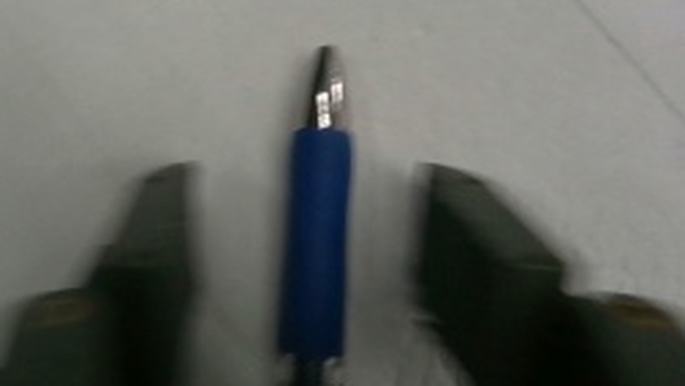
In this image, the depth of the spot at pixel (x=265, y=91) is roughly 0.113 metres.
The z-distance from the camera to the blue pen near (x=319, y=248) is 0.106 metres.
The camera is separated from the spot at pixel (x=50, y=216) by 0.106 metres.
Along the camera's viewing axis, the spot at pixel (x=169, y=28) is 0.112 metres out.
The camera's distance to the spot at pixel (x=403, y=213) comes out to 0.115 metres.
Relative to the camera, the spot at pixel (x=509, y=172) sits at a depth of 0.119 metres.
